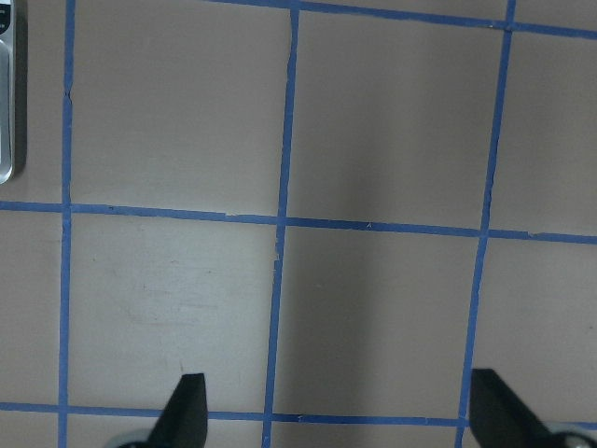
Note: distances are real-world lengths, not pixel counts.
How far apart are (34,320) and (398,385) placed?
43.7 centimetres

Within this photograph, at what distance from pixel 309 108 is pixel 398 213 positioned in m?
0.159

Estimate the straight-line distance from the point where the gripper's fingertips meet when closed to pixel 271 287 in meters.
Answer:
0.351

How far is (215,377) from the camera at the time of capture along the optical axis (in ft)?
1.690

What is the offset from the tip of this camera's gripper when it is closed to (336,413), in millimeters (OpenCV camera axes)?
(31, 171, 369)

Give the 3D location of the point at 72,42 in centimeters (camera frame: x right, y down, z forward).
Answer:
(-24.8, -19.9, 46.7)

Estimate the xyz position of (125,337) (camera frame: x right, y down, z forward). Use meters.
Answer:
(-0.204, 0.130, 0.504)

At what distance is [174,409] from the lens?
121mm

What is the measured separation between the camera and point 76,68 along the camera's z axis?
0.470m

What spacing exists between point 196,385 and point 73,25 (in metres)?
0.474

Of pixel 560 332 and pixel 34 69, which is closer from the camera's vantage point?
pixel 34 69

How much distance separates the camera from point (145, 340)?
0.506m

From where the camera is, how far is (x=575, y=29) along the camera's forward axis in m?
0.497

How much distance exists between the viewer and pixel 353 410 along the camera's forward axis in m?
0.530

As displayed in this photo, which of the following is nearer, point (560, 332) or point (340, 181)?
point (340, 181)

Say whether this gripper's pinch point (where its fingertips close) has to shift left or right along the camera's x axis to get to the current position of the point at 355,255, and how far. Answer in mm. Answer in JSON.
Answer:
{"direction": "right", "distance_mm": 52}

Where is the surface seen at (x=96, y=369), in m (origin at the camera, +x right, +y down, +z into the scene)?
(-0.239, 0.168, 0.506)

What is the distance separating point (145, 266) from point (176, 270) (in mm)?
35

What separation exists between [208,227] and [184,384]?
1.208 ft

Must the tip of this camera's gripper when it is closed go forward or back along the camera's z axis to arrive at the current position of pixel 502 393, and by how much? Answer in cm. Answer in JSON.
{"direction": "back", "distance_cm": 3.5}

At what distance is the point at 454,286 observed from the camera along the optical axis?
1.710 feet

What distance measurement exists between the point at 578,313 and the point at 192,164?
501 millimetres

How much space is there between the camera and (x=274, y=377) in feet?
1.704

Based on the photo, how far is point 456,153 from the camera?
0.505m
